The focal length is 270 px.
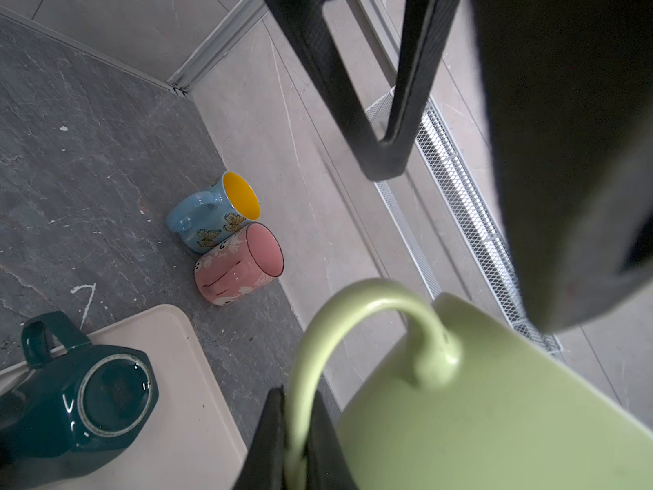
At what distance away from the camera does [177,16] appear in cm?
51.8

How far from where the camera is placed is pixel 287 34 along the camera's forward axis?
83 mm

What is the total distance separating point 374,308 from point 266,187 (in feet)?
2.017

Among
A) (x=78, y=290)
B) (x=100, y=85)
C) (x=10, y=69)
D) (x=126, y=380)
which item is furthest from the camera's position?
(x=100, y=85)

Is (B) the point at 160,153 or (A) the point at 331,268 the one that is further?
(A) the point at 331,268

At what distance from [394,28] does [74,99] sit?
1.777 feet

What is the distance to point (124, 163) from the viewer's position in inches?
15.00

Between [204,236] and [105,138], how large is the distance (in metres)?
0.193

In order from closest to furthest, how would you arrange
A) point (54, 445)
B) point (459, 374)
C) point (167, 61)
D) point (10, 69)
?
point (459, 374), point (54, 445), point (10, 69), point (167, 61)

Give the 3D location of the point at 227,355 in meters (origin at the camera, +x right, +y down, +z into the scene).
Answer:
(-0.154, 0.158, 0.407)

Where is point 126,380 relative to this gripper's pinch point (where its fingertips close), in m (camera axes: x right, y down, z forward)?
(-0.127, 0.037, 0.082)

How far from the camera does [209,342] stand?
1.272 ft

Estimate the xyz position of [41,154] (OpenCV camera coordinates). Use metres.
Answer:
(-0.329, -0.098, 0.282)

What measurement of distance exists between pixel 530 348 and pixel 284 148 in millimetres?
616

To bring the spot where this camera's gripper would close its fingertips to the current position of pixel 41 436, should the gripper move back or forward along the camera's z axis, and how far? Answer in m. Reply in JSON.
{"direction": "forward", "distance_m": 0.047}

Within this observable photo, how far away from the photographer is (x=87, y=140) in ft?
1.118

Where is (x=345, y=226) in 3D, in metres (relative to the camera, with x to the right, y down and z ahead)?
(0.038, -0.039, 0.615)

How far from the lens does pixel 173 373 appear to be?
0.316m

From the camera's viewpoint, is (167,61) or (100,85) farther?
(167,61)

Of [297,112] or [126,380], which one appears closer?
[126,380]

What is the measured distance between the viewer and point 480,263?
530 millimetres

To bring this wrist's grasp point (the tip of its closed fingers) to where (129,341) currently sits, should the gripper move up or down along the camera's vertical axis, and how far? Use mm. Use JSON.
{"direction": "down", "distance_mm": 51}

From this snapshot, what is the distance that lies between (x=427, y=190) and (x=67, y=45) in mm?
645

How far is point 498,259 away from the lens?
52.0 cm

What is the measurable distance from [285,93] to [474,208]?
44.6cm

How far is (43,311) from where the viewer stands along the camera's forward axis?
23.0 cm

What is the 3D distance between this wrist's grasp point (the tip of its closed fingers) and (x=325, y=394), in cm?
57.9
